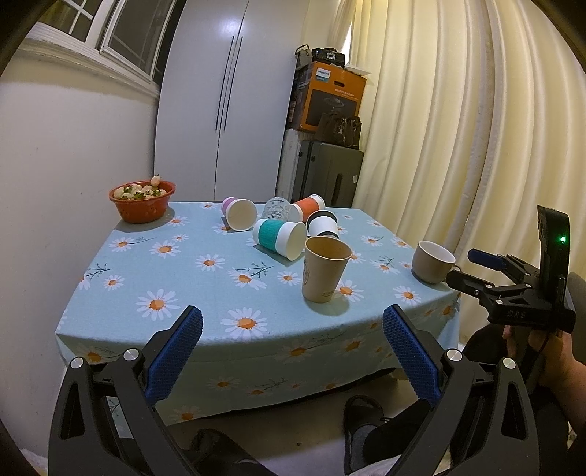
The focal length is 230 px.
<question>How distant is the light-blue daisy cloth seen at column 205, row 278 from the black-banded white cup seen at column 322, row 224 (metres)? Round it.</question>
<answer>Approximately 0.27 metres</answer>
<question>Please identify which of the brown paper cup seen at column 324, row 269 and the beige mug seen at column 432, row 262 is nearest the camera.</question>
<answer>The brown paper cup</answer>
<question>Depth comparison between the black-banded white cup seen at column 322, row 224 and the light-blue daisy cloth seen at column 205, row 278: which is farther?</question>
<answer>The black-banded white cup</answer>
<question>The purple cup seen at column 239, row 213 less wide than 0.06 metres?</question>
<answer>No</answer>
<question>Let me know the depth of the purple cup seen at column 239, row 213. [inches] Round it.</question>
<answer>Approximately 20 inches</answer>
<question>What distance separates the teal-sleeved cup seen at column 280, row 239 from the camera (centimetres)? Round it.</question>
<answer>Approximately 41 centimetres</answer>
